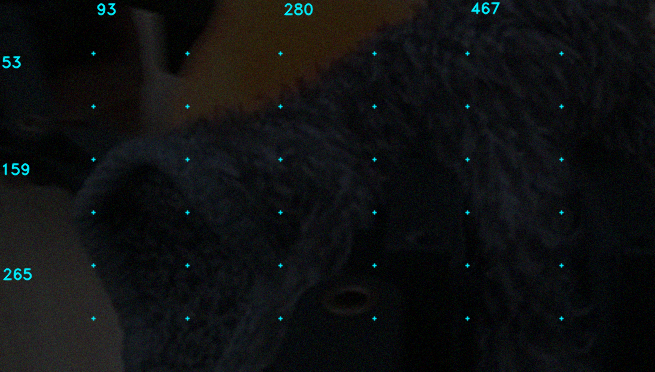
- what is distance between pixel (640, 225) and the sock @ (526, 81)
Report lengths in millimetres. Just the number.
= 25
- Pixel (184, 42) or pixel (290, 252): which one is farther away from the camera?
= pixel (184, 42)
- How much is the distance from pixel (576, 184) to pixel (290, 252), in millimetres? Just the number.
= 39
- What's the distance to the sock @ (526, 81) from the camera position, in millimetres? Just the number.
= 86
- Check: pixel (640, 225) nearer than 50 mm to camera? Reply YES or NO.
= NO
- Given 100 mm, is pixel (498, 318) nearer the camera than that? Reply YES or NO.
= YES
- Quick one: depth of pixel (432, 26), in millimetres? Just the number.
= 90
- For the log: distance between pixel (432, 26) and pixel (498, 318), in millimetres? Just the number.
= 40
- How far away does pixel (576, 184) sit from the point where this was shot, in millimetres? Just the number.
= 83
